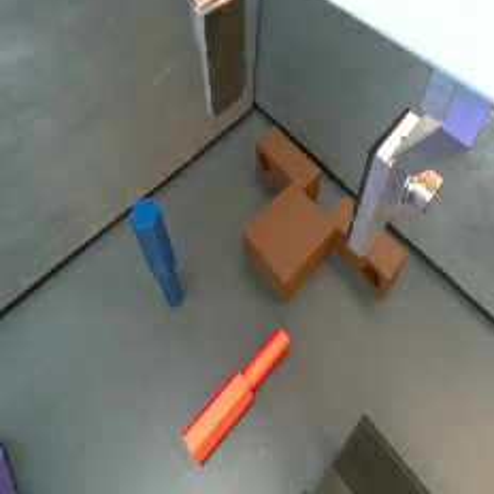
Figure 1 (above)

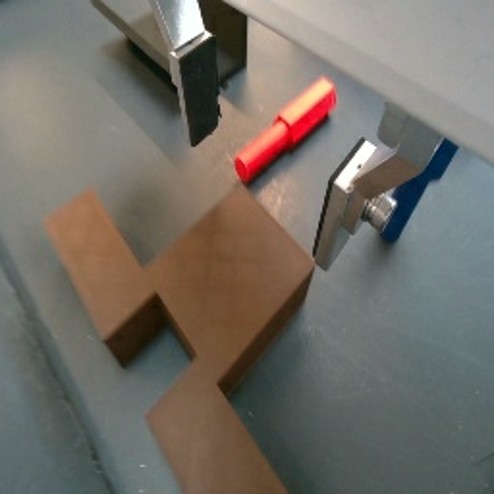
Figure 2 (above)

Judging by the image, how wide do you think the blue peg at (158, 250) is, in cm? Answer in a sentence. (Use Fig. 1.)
My estimate is 2.0 centimeters.
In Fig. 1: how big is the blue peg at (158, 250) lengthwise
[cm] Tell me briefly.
About 9.6 centimeters, I think.
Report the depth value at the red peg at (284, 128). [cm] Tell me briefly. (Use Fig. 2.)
Looks like 22.9 centimeters.
